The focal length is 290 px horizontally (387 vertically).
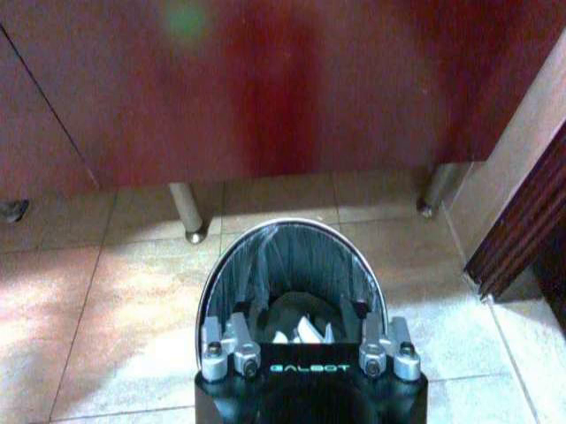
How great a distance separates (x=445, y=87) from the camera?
0.459 metres

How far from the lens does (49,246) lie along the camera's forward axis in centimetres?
70.2

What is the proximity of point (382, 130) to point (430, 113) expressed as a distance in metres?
0.080

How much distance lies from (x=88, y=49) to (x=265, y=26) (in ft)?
0.783

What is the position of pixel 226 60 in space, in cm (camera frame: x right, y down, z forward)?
(-8.3, -16.7, 40.8)

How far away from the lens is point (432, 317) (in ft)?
1.975

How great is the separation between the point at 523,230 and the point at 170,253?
71.5 cm

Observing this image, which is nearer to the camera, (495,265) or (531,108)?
(531,108)

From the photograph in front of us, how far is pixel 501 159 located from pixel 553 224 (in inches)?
5.12

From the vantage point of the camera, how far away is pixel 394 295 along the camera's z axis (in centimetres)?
62.9

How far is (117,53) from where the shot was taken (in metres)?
0.390

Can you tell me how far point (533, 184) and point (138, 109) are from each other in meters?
0.638

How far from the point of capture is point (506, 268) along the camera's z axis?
21.56 inches

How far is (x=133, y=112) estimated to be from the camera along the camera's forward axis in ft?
1.463

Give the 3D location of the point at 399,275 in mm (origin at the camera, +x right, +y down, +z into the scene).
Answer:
(260, 99, 653)

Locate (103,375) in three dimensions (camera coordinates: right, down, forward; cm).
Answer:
(-35.2, 23.1, 55.4)

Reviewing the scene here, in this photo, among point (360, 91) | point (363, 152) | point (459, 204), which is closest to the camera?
point (360, 91)

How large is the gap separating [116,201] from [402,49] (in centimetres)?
72.7

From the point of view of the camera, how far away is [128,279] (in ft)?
2.146

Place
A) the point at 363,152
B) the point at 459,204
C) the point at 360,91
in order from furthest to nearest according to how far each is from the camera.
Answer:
the point at 459,204
the point at 363,152
the point at 360,91

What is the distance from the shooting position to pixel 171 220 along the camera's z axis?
73.0cm

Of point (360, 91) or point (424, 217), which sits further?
point (424, 217)

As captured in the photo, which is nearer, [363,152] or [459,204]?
[363,152]
